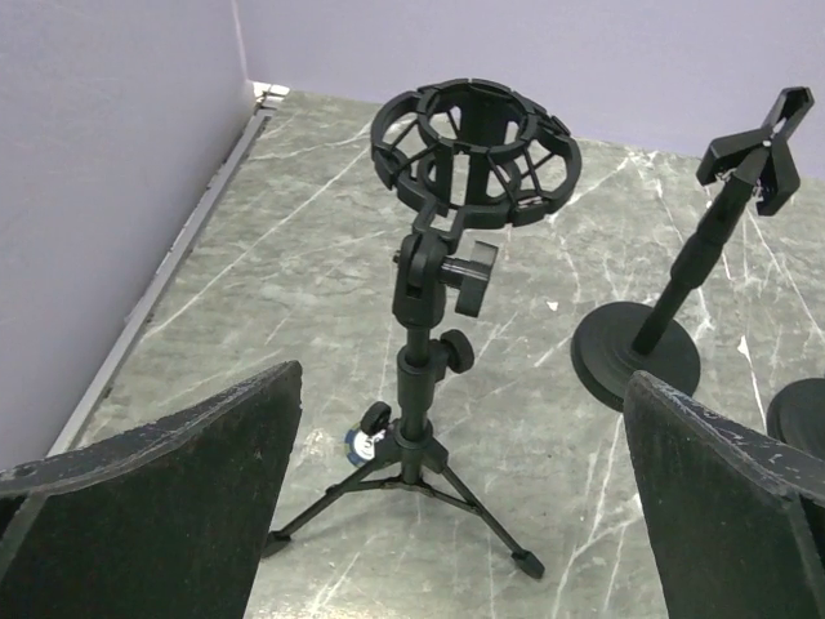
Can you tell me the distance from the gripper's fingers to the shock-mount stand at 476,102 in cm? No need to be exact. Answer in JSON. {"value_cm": 17}
